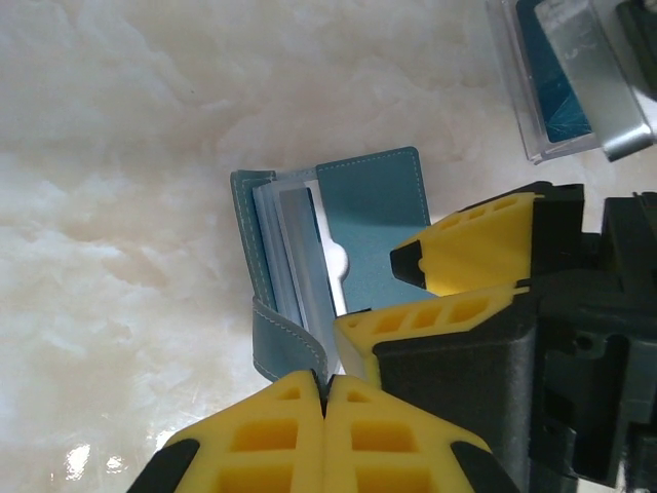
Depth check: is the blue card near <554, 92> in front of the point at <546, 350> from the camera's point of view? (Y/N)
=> N
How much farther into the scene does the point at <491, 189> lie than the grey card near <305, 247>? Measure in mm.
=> 41 millimetres
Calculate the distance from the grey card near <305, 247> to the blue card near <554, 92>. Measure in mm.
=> 175 millimetres
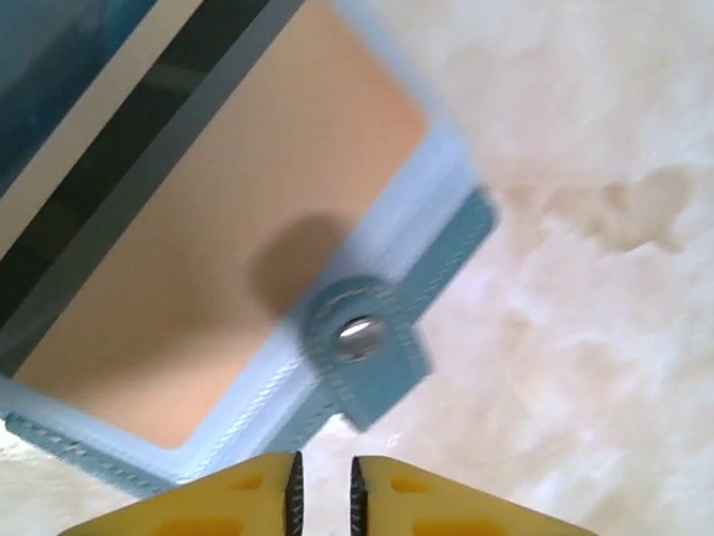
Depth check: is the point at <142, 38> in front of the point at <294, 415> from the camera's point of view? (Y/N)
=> Y
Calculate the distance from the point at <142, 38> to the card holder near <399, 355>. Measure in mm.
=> 77 millimetres
